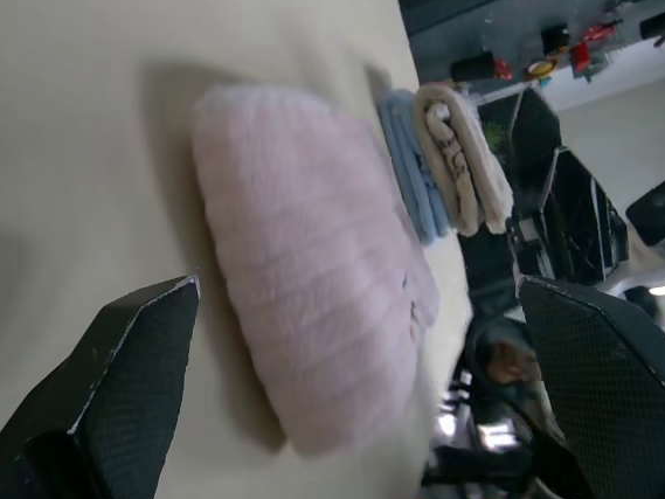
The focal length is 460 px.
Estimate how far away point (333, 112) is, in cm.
19.5
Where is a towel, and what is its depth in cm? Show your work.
Position in the image: (306, 309)
Edge pixels: (257, 85), (383, 430)
Size in pixels = √((383 − 257)² + (430 − 85)²) = 367 px
Actual size ≈ 13.0 cm
Depth = focal length × actual size ÷ size in pixels = 460 × 13.0 ÷ 367 = 16.3 cm
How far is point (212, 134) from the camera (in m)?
0.149
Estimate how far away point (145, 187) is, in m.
0.132
